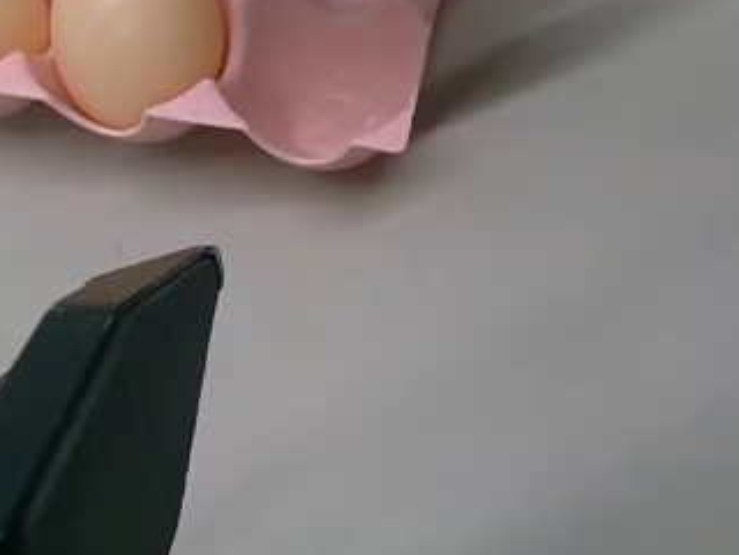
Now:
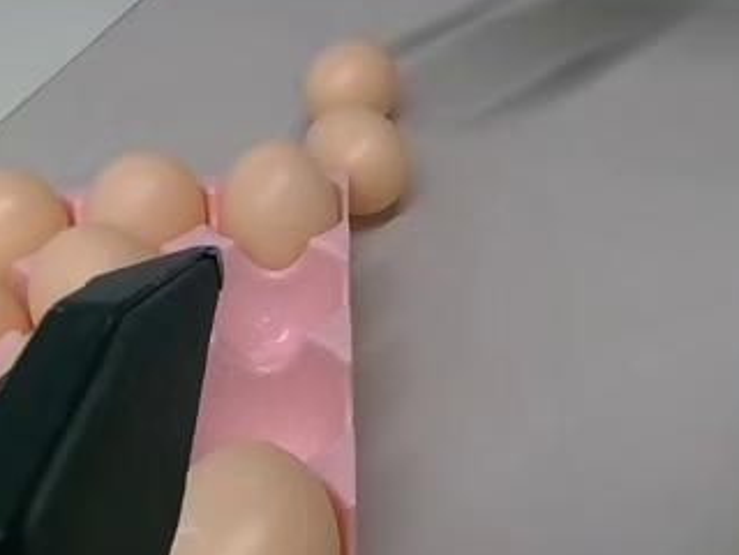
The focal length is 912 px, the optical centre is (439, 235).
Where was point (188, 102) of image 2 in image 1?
out of view
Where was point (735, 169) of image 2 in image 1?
out of view
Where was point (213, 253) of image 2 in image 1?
on the gripper
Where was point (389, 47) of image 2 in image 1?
out of view
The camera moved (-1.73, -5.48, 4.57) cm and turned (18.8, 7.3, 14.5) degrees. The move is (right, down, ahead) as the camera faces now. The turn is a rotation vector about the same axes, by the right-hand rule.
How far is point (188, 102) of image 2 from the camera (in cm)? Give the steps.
In image 1: out of view, so can't triangulate
Depth by eye ~ 42.9 cm
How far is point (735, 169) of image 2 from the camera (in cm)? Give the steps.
In image 1: out of view, so can't triangulate
Depth by eye ~ 35.1 cm
